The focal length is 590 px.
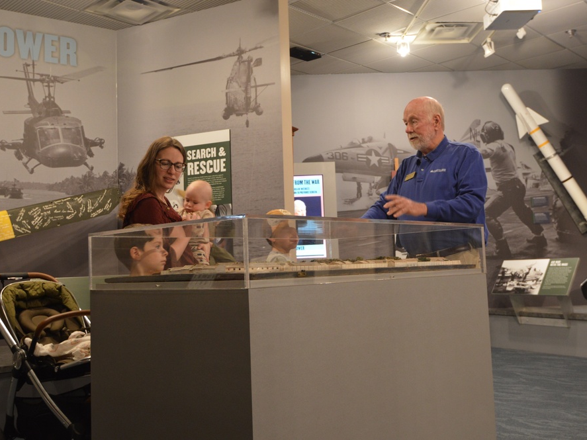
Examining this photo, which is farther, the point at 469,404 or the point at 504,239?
the point at 504,239

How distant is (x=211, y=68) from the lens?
5718mm

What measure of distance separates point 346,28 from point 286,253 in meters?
5.62

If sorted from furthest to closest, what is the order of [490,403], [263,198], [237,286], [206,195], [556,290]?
1. [556,290]
2. [263,198]
3. [206,195]
4. [490,403]
5. [237,286]

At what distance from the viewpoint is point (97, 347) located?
69.5 inches

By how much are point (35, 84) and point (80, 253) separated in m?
1.72

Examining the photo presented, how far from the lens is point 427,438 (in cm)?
175

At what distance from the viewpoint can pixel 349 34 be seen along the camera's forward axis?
6814mm

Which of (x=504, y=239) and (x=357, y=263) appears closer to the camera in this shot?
(x=357, y=263)

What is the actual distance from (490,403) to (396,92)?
267 inches

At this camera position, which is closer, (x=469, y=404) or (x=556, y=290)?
(x=469, y=404)

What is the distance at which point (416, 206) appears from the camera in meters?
2.22

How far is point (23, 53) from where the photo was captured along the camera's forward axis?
578 cm

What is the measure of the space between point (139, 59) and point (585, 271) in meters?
6.50

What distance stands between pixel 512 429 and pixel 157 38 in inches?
190

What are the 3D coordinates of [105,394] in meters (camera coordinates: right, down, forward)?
(-0.55, 0.51, 1.72)

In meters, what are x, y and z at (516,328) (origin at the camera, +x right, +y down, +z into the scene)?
(2.67, 1.30, 7.06)

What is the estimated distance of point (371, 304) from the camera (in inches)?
63.9

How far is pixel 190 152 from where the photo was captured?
577 centimetres

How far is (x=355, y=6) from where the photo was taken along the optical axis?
604cm

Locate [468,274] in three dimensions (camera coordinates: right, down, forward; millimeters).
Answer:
(614, 192, 2068)

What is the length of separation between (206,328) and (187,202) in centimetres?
195

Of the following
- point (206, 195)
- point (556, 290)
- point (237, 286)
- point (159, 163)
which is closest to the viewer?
point (237, 286)
